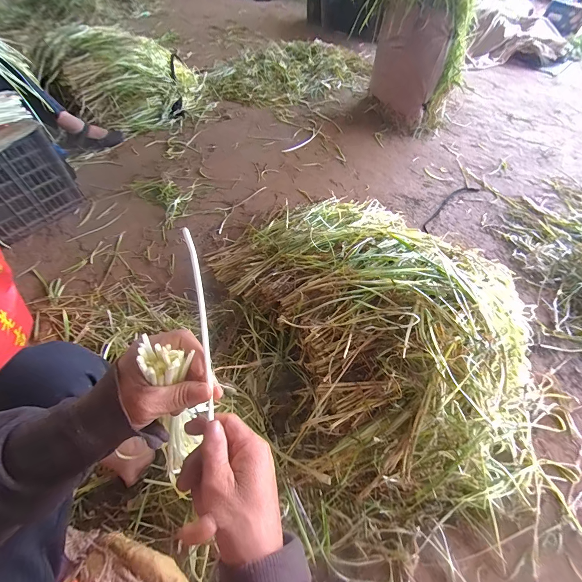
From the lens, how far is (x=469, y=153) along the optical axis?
1.605m

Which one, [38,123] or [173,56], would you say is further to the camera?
[173,56]

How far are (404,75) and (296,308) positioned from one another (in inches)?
68.16

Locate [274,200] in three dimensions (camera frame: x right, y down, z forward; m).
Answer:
(-0.070, -0.380, 1.247)

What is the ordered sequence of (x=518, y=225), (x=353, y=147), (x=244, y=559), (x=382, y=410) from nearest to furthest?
(x=244, y=559), (x=382, y=410), (x=518, y=225), (x=353, y=147)

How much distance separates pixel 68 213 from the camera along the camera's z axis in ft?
3.687

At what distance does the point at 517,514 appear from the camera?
0.667 m

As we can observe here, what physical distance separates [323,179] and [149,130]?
0.913m

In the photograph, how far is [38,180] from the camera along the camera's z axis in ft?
3.318

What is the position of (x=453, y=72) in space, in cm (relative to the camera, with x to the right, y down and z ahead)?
(82.5, -110.9, 150.7)

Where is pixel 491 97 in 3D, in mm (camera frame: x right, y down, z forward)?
(1389, -1340, 2049)

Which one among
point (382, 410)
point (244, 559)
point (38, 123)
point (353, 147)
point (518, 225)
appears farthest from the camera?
point (353, 147)

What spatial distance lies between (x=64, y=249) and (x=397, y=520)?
1.268 m

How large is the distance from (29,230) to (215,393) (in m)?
1.190

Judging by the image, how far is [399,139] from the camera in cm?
160.8

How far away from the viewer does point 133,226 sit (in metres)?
1.101

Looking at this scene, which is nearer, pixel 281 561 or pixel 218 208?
pixel 281 561

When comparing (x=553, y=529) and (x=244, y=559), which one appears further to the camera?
(x=553, y=529)

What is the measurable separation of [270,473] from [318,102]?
2.033 meters

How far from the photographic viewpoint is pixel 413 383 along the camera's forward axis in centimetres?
56.0

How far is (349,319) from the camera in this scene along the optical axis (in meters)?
0.623

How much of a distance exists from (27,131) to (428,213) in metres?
1.465

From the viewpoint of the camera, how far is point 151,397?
246 mm
